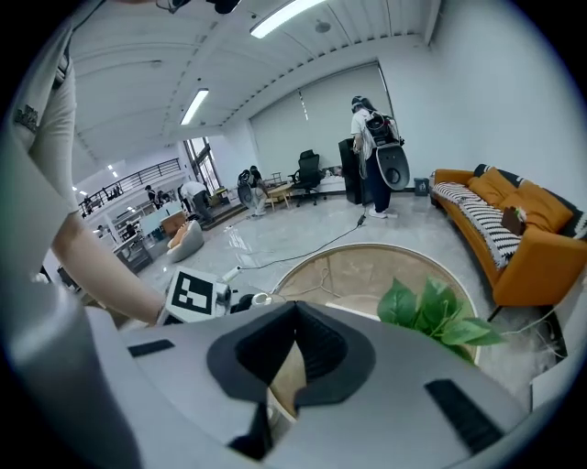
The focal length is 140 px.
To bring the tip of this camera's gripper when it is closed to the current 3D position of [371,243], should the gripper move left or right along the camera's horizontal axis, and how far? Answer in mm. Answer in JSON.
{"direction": "right", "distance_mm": 329}

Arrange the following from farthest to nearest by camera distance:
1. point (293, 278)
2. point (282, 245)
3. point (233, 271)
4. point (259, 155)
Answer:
point (259, 155), point (282, 245), point (233, 271), point (293, 278)

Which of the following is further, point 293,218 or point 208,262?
point 293,218

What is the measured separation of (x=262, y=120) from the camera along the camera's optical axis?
3227 mm

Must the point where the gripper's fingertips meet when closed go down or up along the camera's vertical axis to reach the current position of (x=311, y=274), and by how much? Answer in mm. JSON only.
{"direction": "down", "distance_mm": 119}

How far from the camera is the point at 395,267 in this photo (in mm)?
476

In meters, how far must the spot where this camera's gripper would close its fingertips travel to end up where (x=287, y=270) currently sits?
1.23

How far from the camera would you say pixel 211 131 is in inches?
139.42

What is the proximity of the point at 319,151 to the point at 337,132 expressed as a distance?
0.60m

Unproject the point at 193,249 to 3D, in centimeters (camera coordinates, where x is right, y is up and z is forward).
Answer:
(-194.0, -29.3, 229.9)

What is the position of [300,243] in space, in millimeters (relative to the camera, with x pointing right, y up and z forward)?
(60, -108, 1681)

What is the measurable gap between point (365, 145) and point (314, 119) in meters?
2.13

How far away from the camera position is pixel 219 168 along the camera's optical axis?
4.94m

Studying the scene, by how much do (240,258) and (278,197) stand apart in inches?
96.60

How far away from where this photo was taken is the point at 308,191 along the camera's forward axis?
3.34 m

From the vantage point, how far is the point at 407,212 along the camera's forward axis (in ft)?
5.33

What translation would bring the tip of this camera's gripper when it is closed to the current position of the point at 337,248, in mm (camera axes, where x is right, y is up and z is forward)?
(195, -11, 488)

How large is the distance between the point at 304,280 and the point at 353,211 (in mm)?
1876

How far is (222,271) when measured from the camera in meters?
1.56

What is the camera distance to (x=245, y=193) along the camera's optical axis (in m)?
2.98

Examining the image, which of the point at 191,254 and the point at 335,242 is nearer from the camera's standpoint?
the point at 335,242

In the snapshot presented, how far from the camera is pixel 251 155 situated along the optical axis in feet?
12.69

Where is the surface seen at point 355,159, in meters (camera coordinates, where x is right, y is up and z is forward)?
(0.980, 1.223, 2.007)

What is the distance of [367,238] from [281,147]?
337.5cm

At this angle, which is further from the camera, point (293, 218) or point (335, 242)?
point (293, 218)

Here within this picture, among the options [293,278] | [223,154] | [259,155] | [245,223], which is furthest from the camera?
[223,154]

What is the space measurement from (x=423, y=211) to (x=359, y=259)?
6.061 feet
